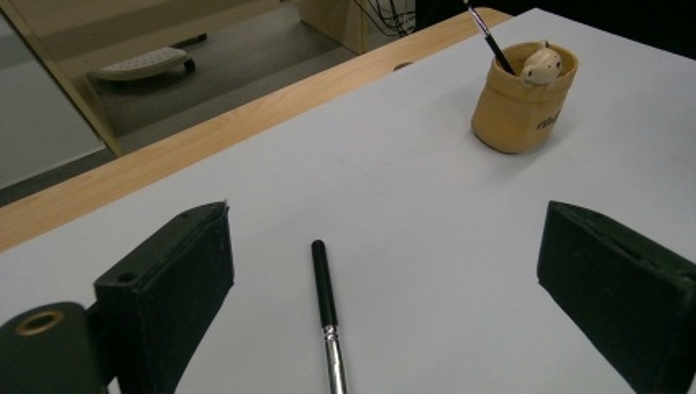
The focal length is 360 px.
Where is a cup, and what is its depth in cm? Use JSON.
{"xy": [517, 107], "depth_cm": 31.5}
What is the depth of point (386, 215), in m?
0.312
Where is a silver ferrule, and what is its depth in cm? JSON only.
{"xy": [332, 343], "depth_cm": 23.5}
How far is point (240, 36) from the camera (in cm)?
196.6
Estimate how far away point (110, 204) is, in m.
0.346
